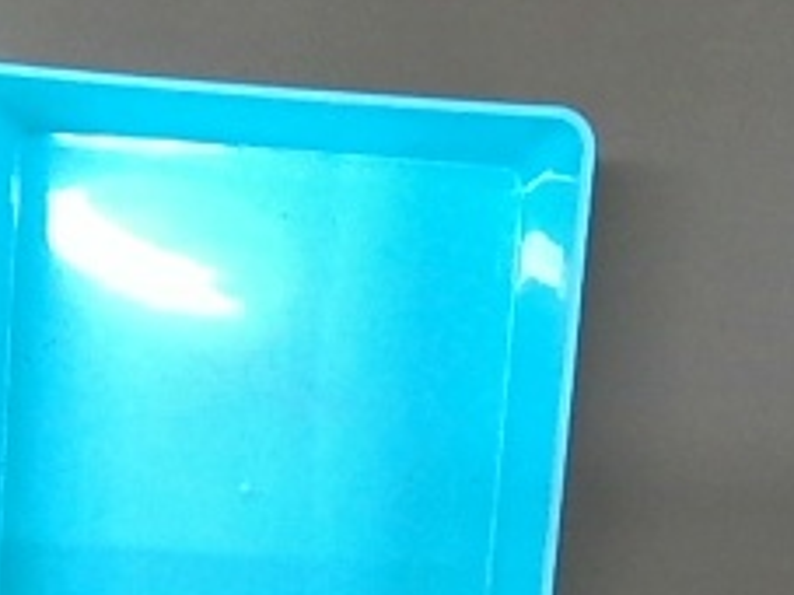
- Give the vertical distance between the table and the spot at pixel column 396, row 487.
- 0 mm
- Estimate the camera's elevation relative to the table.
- 601 mm
